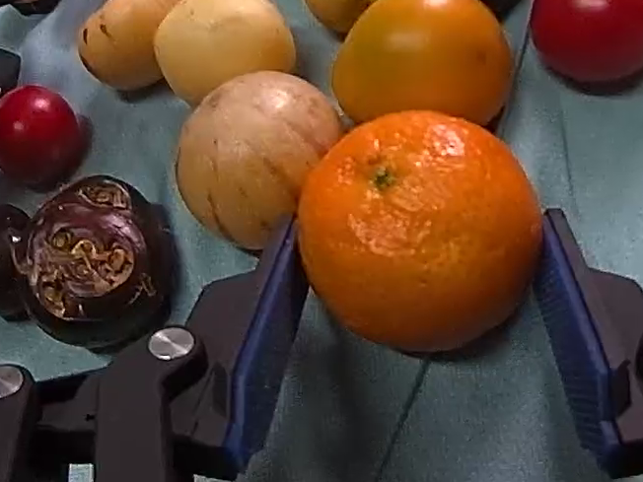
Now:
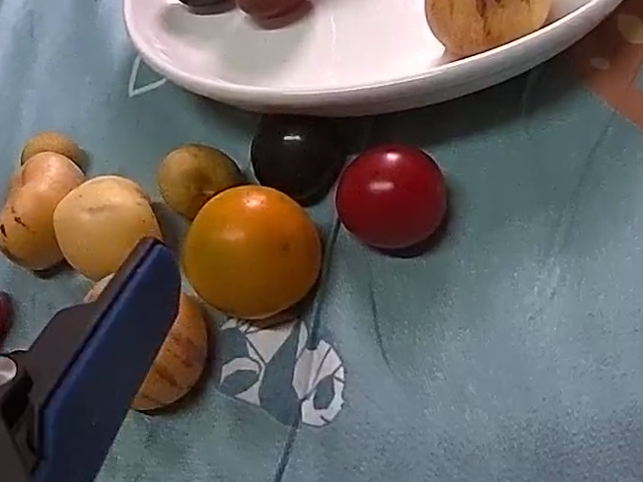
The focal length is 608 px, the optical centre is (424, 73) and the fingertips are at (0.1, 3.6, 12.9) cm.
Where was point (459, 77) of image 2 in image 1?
out of view
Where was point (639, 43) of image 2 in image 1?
out of view
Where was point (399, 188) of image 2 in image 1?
[614, 6]
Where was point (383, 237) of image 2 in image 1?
[584, 65]
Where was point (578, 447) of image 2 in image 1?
out of view
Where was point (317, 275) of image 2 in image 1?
[503, 102]
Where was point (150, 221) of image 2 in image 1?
[283, 34]
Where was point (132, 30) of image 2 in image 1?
out of view
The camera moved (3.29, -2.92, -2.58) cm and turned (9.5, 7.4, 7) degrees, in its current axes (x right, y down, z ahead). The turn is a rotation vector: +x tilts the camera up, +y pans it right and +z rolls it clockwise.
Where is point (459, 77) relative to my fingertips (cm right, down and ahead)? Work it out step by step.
Same point in image 1: out of view, so can't triangulate
Depth by eye ≈ 17.9 cm
Right of the camera = (x − centre x) × depth ÷ focal length = (459 − 424) × 17.9 ÷ 608 = 1.0 cm
Down from the camera = (y − centre y) × depth ÷ focal length = (77 − 73) × 17.9 ÷ 608 = 0.1 cm
From the fingertips = (right, down, depth) − fingertips = (1.0, 0.1, 17.9) − (0.1, 3.6, 12.9) = (0.9, -3.5, 5.0) cm
Between the fingers? no
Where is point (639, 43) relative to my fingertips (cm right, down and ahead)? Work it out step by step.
Same point in image 1: out of view, so can't triangulate
Depth by eye ≈ 21.8 cm
Right of the camera ≈ 8.1 cm
Down from the camera ≈ -1.1 cm
From the fingertips = (right, down, depth) − fingertips = (8.1, -1.1, 21.8) − (0.1, 3.6, 12.9) = (8.0, -4.7, 8.9) cm
Between the fingers? no
